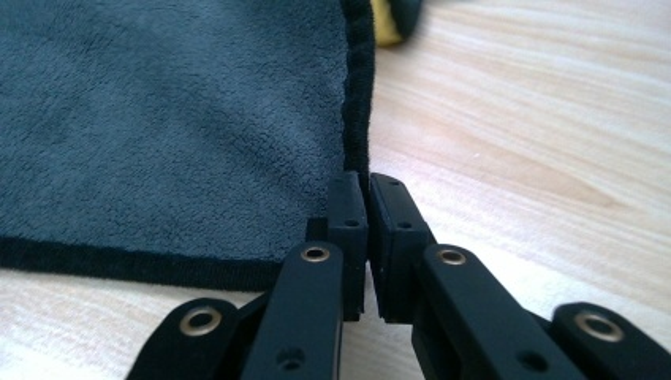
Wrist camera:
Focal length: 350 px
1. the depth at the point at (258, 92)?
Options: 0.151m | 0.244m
0.151m
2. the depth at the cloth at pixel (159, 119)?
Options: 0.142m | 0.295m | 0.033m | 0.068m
0.142m
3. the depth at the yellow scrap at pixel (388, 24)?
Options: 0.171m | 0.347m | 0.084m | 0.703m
0.171m
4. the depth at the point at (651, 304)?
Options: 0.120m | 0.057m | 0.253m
0.120m
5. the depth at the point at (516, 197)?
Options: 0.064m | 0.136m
0.136m
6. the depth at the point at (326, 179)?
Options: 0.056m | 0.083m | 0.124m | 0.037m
0.124m
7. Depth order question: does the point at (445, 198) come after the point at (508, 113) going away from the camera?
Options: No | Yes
No
